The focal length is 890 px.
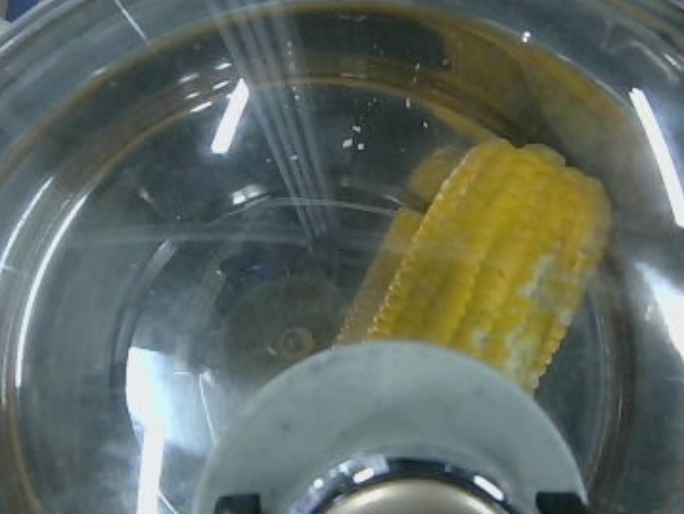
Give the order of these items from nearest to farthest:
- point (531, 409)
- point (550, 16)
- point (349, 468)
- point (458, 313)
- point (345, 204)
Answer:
point (349, 468) → point (531, 409) → point (550, 16) → point (458, 313) → point (345, 204)

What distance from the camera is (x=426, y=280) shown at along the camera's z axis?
24.7cm

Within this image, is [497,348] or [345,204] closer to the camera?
[497,348]

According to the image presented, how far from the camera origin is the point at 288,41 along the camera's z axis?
213mm

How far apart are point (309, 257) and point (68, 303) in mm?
79

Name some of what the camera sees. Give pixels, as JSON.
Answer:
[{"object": "glass", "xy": [502, 257]}]

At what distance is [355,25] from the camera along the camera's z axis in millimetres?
213

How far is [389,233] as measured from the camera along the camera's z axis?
0.865 feet

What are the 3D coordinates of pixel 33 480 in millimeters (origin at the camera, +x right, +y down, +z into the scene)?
(-77, 56, 224)

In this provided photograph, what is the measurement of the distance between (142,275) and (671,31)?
146mm

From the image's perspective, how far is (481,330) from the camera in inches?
9.56

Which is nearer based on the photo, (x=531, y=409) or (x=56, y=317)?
(x=531, y=409)

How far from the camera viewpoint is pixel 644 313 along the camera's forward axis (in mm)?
246

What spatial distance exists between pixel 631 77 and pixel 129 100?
0.392 ft

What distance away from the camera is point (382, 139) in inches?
10.05

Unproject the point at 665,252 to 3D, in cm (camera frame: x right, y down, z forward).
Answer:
(8.5, -0.1, 23.5)

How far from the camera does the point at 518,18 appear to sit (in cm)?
20.8

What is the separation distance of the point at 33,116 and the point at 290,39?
62 millimetres
